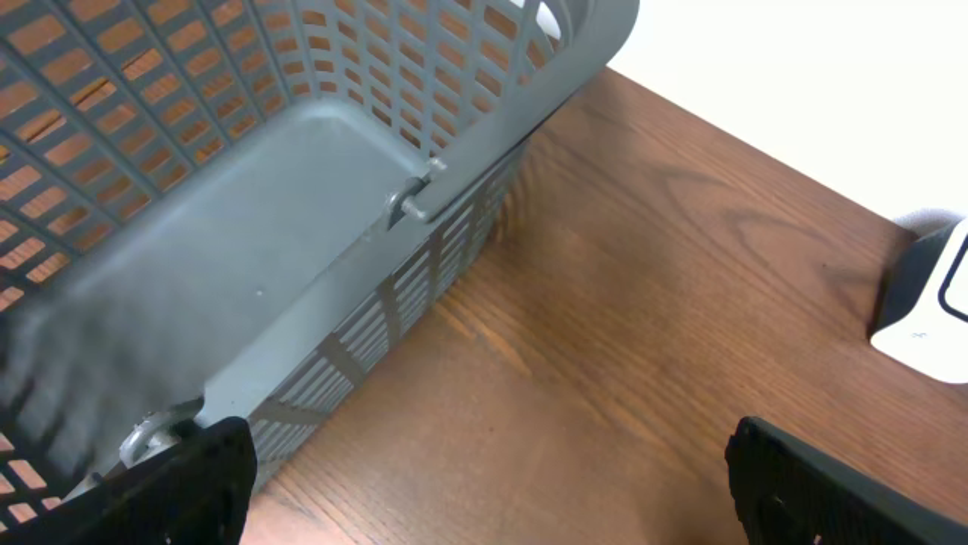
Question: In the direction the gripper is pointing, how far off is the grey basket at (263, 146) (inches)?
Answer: Approximately 15.2 in.

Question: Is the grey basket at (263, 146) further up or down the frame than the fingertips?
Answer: In the frame, the grey basket at (263, 146) appears further up.

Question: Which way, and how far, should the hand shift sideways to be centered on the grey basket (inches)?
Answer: For the grey basket: 8.2 in left.

